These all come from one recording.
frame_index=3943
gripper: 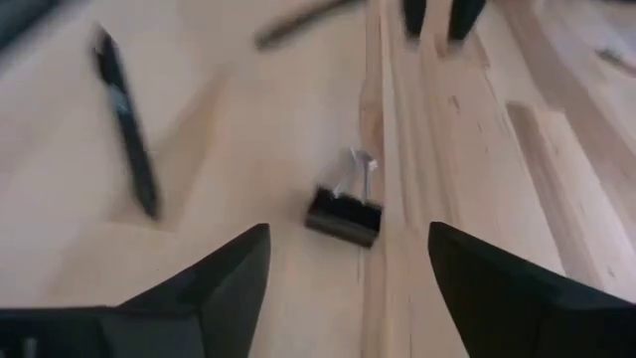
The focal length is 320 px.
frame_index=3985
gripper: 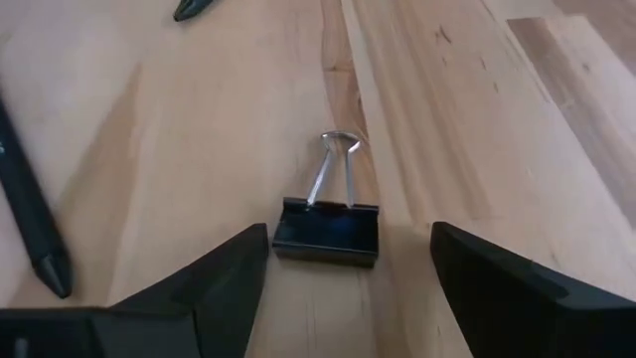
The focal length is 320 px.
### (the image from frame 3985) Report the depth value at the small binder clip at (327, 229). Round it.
10 centimetres.

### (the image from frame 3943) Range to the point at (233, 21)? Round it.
24 centimetres.

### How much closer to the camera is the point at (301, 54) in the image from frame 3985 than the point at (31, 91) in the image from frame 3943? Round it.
3 centimetres.

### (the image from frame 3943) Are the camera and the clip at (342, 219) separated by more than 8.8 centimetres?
Yes.

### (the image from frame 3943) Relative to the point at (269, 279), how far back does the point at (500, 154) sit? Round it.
6 centimetres.

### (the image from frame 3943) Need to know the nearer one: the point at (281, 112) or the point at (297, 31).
The point at (281, 112).

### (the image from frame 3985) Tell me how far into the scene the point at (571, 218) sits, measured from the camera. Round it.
11 centimetres.

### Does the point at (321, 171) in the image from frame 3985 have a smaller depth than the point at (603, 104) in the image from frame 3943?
Yes.

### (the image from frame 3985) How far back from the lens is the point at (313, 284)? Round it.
10 centimetres.

